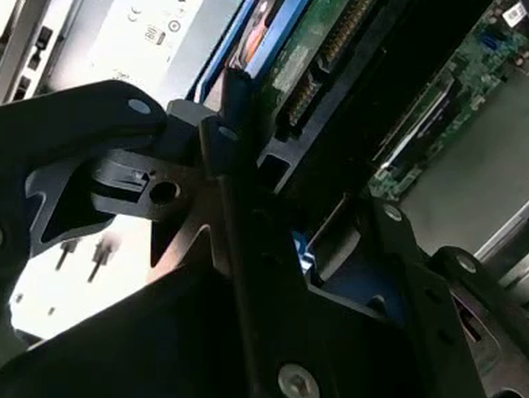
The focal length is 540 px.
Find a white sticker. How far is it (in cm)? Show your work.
Position in the image: (153, 8)
Endpoints: (108, 12), (178, 47)
Span in the image = √((178 - 108)² + (47 - 12)²) = 78 px
Actual span ≈ 4.3 cm
Distance from the camera = focal length × actual span / span in the image = 540 × 4.3 / 78 = 29.8 cm
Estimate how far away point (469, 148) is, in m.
0.48
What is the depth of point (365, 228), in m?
0.12
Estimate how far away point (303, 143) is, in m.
0.12
